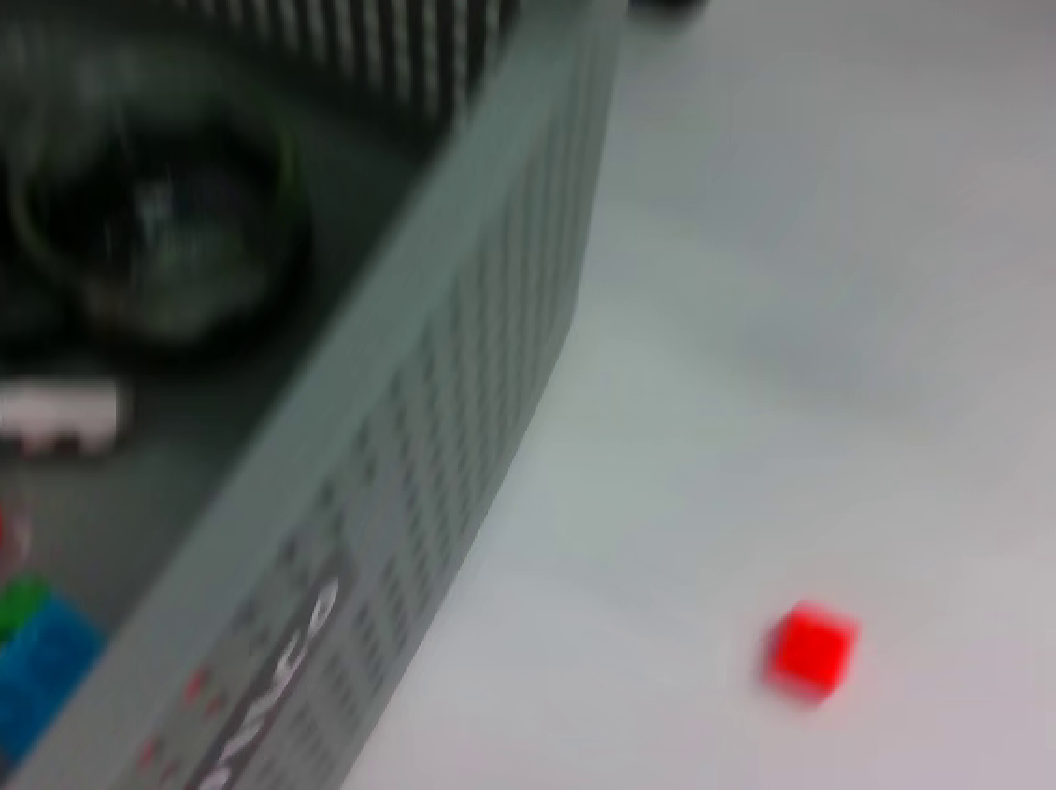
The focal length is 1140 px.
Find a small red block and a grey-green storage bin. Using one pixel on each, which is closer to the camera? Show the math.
Small red block: at (813, 645), depth ~ 28.1 cm
Grey-green storage bin: at (264, 551), depth ~ 13.9 cm
Depths: 13.9 < 28.1
Closer: grey-green storage bin
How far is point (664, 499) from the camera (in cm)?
31.0
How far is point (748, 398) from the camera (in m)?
0.324
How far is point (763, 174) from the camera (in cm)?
36.1
